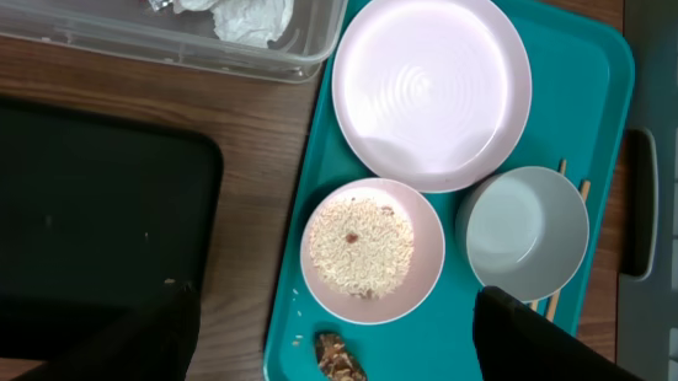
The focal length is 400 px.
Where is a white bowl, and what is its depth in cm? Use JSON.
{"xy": [522, 226], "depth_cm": 39.2}
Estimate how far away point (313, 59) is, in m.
0.25
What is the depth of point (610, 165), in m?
0.40
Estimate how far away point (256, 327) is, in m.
0.36
